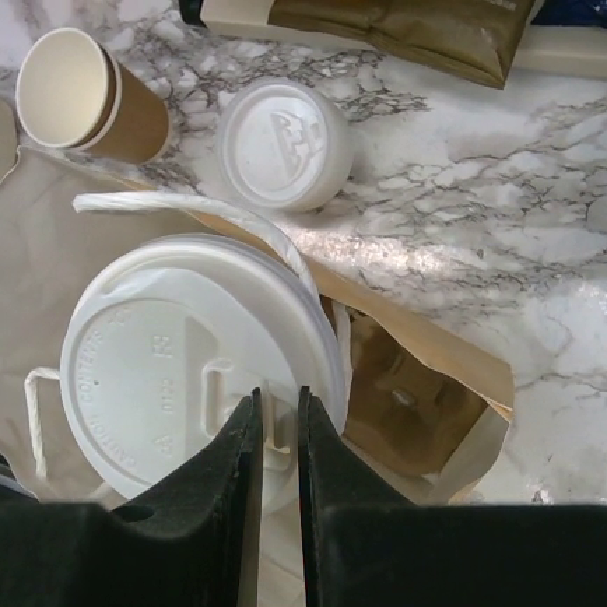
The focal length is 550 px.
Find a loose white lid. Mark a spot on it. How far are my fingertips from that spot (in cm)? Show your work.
Where the fingertips would meet: at (283, 411), depth ≈ 14.9 cm
Loose white lid: at (281, 144), depth ≈ 40.8 cm
Forward = object depth − fingertip depth = 40.8 − 14.9 = 25.9 cm
Right of the fingertips ≈ -1.2 cm
Down from the fingertips ≈ -16.4 cm
Total distance = √(forward² + right² + down²) = √(25.9² + (-1.2)² + (-16.4)²) = 30.7 cm
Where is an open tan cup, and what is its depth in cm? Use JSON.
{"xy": [84, 93], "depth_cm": 40.2}
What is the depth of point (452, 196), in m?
0.41
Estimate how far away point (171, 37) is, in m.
0.49
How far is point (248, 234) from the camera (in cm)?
17.2
